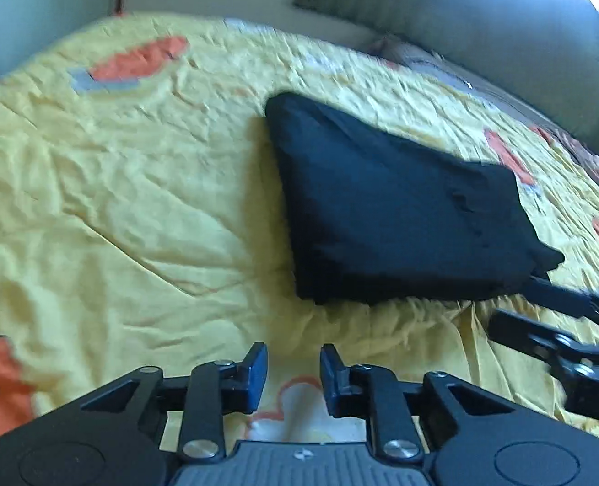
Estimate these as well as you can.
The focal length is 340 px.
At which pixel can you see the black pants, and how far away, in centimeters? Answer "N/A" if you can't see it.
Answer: (397, 202), 24 centimeters
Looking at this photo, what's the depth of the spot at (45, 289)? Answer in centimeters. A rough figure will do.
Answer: From the viewpoint of this photo, the spot at (45, 289) is 15 centimeters away.
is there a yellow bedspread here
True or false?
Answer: True
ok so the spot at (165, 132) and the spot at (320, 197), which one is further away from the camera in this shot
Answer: Comparing how far the spot at (165, 132) and the spot at (320, 197) are from the camera, the farther is the spot at (165, 132).
